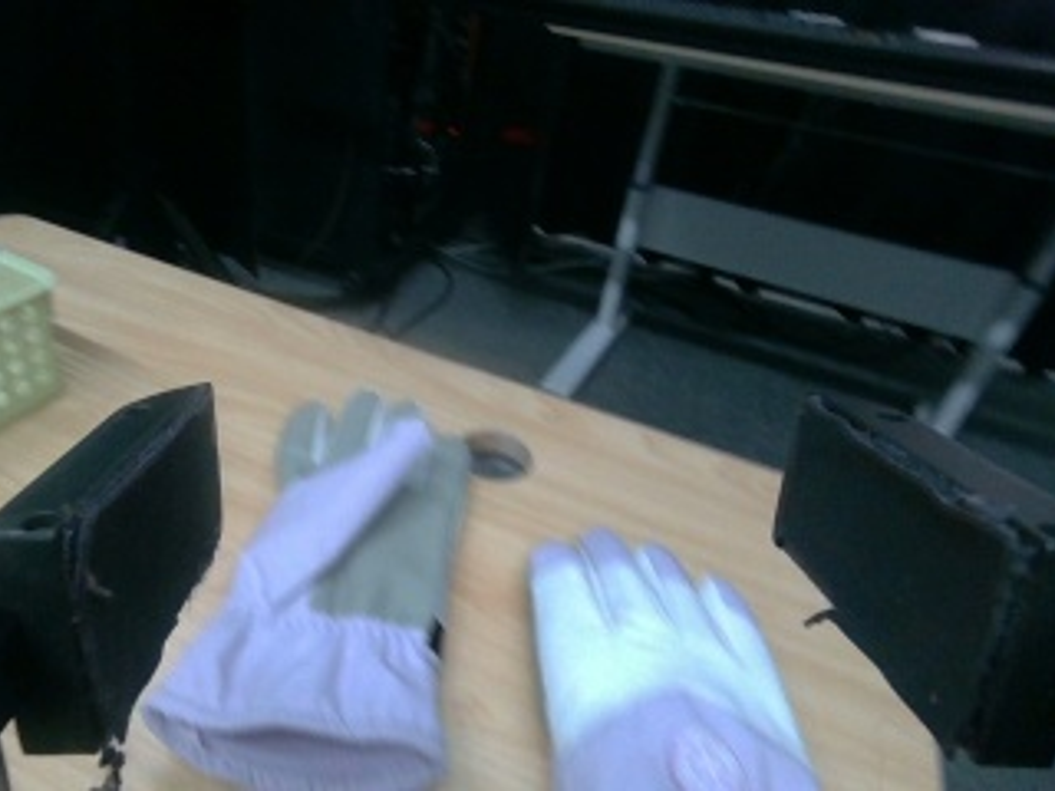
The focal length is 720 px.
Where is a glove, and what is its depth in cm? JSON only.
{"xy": [667, 716], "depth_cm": 27.3}
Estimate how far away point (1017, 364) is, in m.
1.860
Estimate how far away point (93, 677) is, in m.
0.065
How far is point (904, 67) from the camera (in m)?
1.070
